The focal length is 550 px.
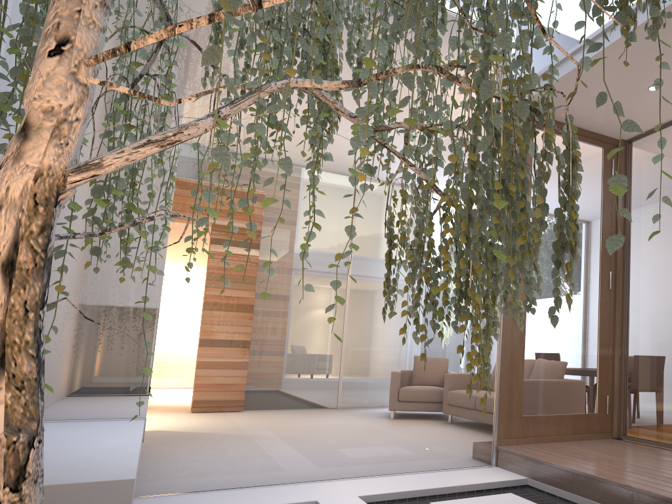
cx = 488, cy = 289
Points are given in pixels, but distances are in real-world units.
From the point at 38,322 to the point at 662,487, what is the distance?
2.61 metres

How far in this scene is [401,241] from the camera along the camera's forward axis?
5.89 feet

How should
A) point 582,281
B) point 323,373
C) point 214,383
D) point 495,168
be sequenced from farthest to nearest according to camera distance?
point 582,281, point 323,373, point 214,383, point 495,168

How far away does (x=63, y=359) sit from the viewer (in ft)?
8.66

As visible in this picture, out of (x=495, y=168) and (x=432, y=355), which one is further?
(x=432, y=355)

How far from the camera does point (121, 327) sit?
2.77 m

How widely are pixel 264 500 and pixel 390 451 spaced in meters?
0.83

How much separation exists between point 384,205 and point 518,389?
1.60 metres

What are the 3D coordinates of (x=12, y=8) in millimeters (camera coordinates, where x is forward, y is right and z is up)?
(2412, -2118, 1226)

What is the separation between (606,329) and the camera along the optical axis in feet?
14.5

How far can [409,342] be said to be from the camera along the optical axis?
3.55 m

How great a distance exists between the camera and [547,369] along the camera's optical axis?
13.5 ft

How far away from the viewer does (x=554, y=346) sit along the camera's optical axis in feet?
13.6

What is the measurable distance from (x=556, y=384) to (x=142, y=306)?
2.71m

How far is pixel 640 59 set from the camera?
11.2 feet

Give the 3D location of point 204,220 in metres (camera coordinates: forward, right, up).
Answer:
(1.29, -0.67, 0.16)

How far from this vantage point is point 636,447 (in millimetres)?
3964

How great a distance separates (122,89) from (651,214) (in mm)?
3957

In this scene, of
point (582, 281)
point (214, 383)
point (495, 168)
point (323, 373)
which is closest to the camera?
point (495, 168)

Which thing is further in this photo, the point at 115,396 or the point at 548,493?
the point at 548,493

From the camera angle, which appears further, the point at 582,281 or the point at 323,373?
the point at 582,281

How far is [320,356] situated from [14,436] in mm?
2552

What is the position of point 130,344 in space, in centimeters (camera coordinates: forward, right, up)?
(278, -181, -28)
